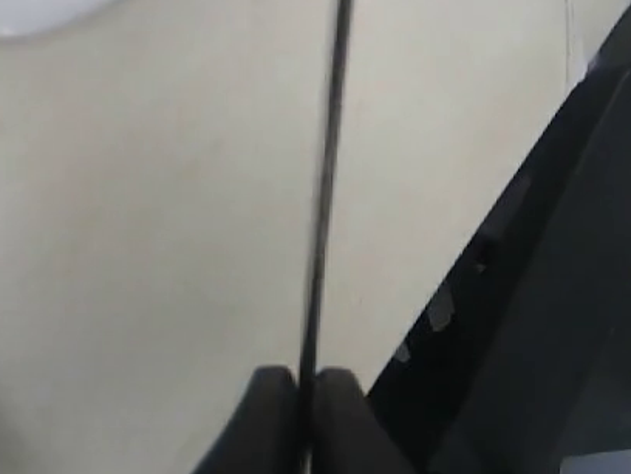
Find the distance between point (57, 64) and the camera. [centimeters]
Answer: 15.3 cm or so.
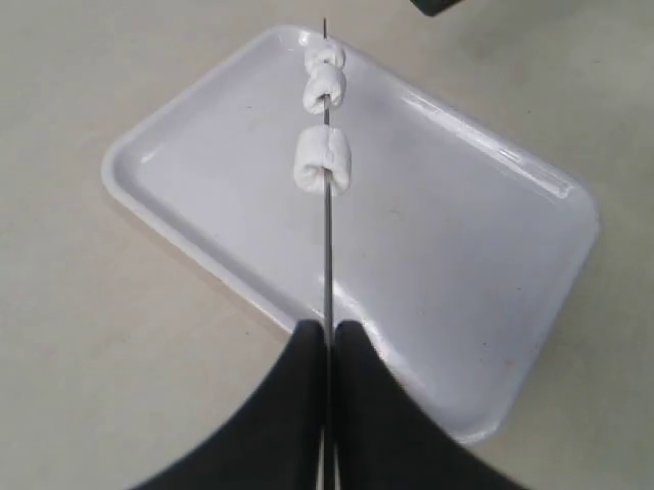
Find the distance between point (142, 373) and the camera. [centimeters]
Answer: 24.1 cm or so.
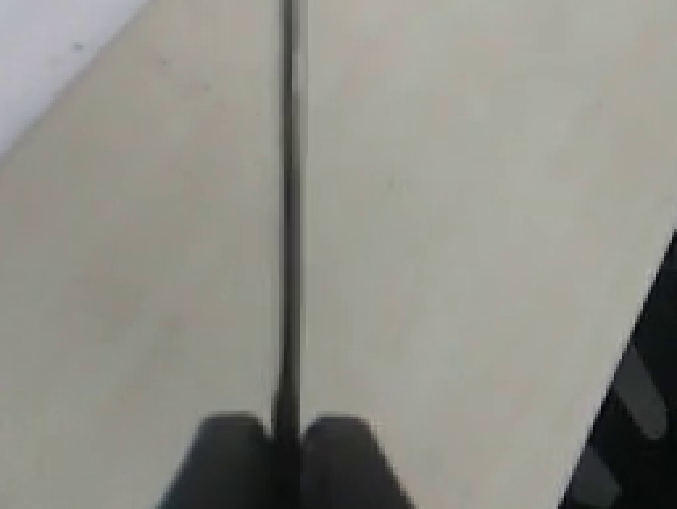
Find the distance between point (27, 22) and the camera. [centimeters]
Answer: 19.8 cm or so.
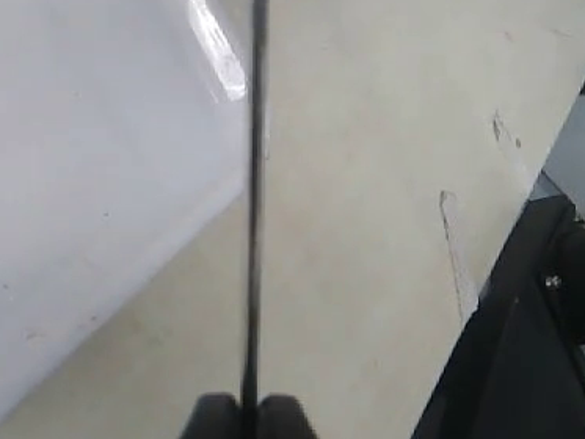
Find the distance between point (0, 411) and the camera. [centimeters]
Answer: 18.0 cm or so.
